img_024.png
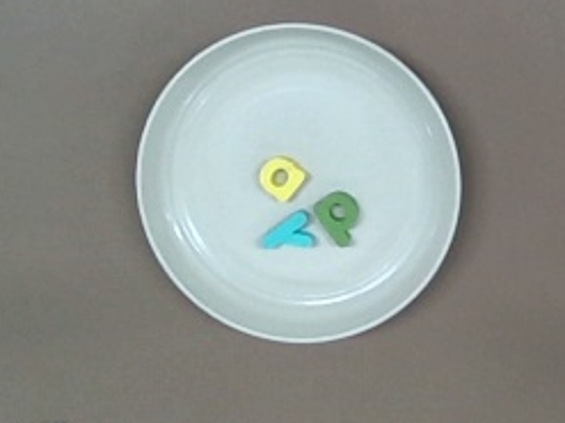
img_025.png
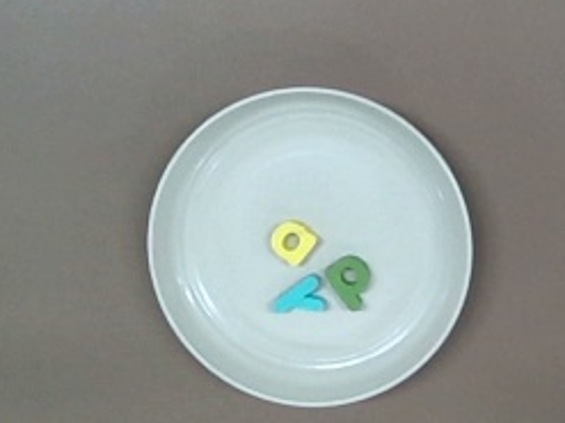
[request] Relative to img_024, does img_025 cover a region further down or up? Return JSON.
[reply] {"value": "up"}
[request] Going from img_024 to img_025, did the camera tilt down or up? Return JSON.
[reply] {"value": "up"}
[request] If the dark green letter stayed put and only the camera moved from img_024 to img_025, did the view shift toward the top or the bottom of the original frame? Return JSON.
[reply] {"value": "the top"}
